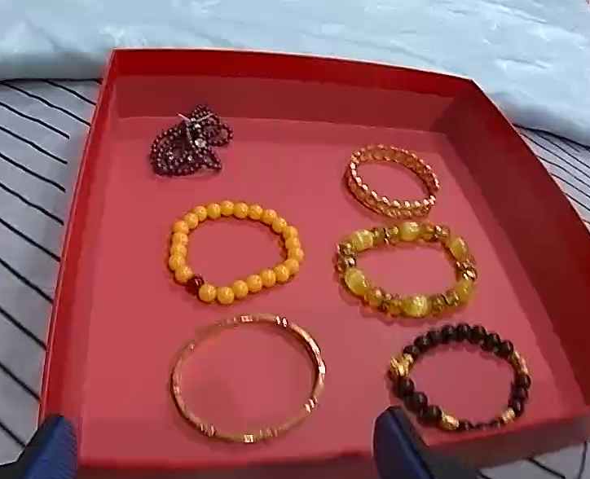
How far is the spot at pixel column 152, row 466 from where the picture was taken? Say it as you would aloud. twelve centimetres
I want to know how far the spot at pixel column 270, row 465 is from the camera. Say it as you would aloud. thirteen centimetres
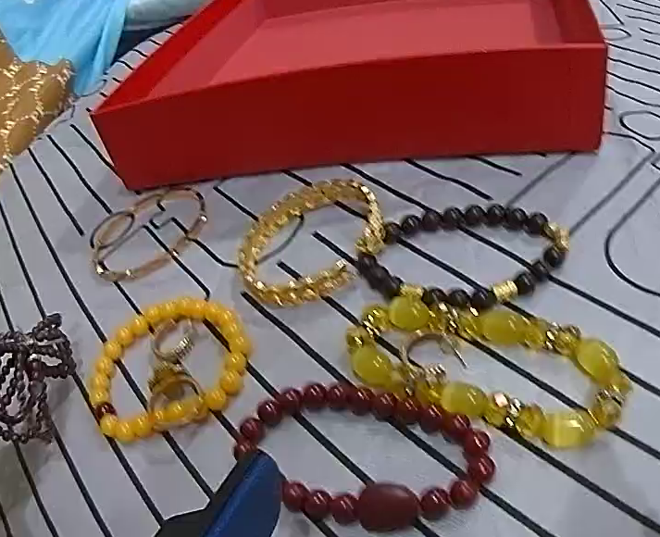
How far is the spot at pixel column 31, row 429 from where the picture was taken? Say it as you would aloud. eighteen centimetres
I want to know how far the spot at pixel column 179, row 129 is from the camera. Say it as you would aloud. twenty-six centimetres
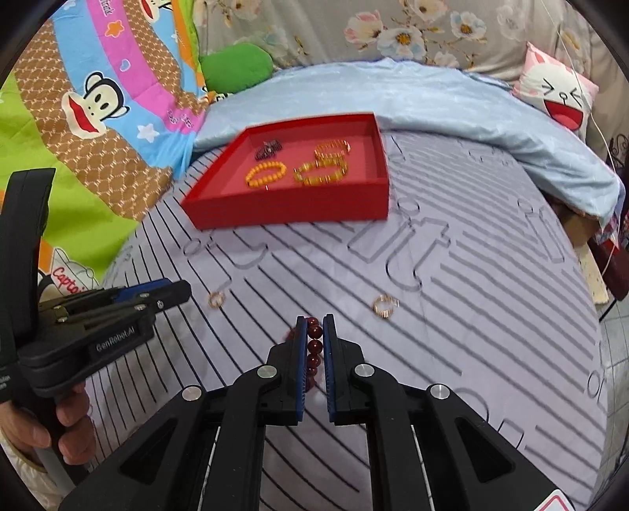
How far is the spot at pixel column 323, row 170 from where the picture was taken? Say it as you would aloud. thirty-three centimetres
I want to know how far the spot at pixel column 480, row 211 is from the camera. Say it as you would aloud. twenty-four centimetres
